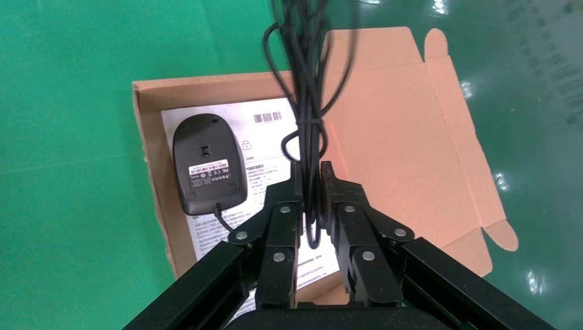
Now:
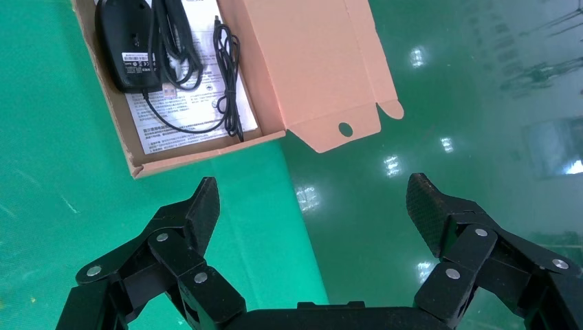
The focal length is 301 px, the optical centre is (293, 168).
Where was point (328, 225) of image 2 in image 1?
out of view
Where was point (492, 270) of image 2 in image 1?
on the gripper
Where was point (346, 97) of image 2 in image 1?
[448, 228]
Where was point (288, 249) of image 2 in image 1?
out of view
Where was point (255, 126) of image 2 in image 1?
[338, 267]
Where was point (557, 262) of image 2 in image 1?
on the gripper
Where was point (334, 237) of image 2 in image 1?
out of view
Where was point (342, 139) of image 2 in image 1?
hidden
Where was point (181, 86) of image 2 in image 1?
hidden
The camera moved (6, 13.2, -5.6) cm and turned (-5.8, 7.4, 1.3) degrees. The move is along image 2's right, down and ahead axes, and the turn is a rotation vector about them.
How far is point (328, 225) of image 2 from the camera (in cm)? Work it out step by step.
Same point in image 1: out of view, so can't triangulate
Depth by eye ≈ 47.2 cm
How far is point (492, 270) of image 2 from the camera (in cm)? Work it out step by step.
Same point in image 1: it moves with the camera, so can't triangulate
Depth by eye ≈ 9.6 cm
